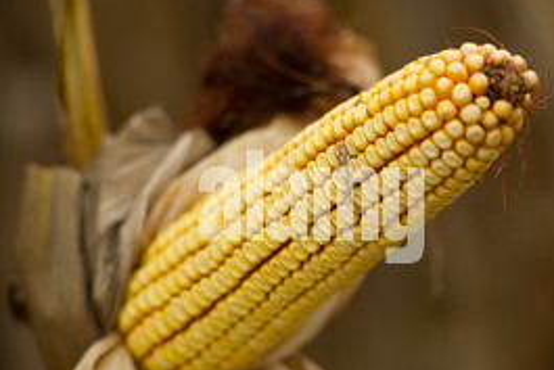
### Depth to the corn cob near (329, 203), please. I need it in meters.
0.455 m.

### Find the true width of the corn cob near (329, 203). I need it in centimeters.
5.0 cm.

